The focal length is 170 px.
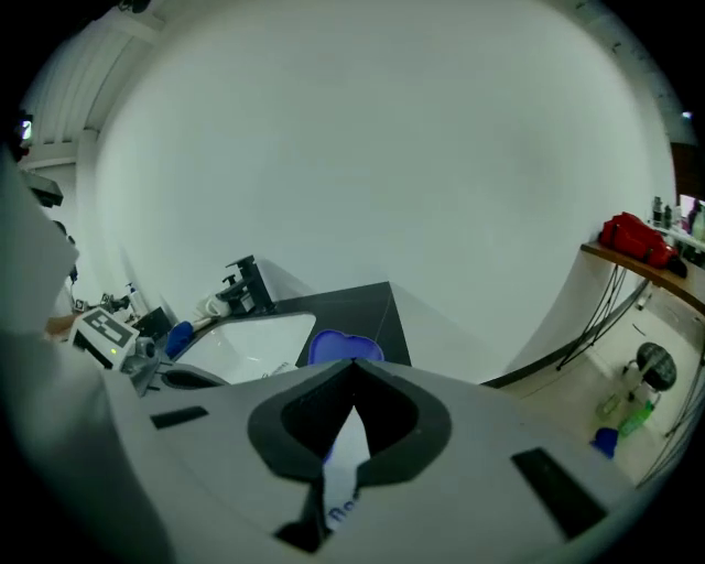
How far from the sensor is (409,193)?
0.408 m

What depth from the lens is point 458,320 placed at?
1.708ft

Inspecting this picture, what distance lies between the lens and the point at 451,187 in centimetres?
39.1

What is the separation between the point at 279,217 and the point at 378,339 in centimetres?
43.1

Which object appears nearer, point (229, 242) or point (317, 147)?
point (317, 147)

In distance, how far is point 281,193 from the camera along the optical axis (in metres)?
0.429

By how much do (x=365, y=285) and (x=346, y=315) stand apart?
15.4cm

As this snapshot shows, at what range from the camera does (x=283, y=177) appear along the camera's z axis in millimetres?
413

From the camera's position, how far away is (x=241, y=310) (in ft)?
1.651

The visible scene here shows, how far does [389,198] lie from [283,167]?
0.313 m

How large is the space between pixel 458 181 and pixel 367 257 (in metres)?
0.345

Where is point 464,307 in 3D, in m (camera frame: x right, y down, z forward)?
(0.379, 0.096, 0.505)

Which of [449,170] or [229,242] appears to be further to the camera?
[229,242]

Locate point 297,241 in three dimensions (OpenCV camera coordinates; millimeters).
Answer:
(-166, -114, 476)

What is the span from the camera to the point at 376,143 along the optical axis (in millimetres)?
369

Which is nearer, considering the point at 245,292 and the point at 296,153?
the point at 296,153

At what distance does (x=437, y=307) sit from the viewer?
0.514m
